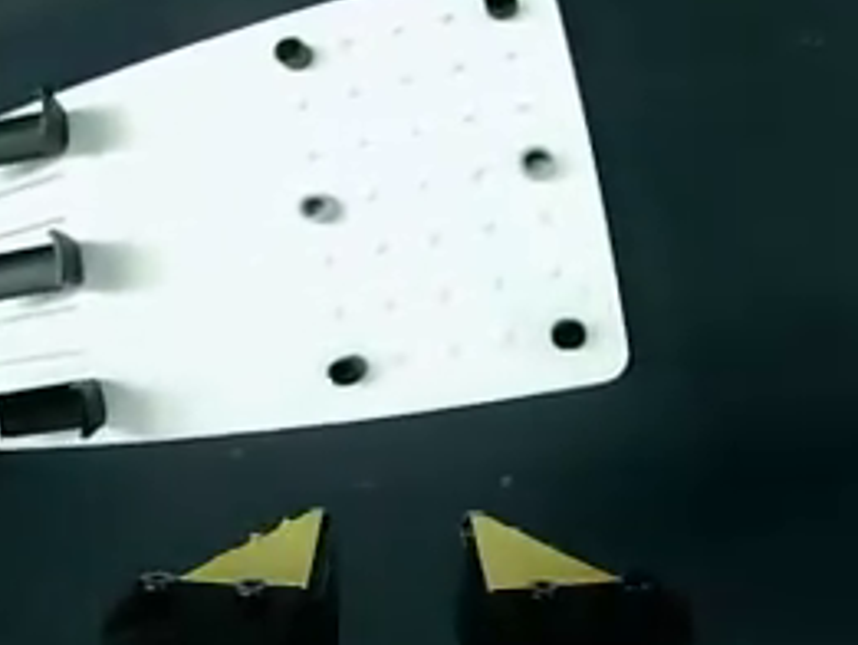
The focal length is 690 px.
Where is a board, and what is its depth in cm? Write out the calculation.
Pixel: (419, 110)
Opposite edges: (240, 29), (312, 424)
Apparent size = √((312 − 240)² + (424 − 29)²) = 402 px
True size ≈ 16.0 cm
Distance from the camera = focal length × true size / apparent size = 690 × 16.0 / 402 = 27.5 cm
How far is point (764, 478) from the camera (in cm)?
22.9
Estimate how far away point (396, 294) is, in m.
0.252
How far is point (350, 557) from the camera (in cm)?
26.5
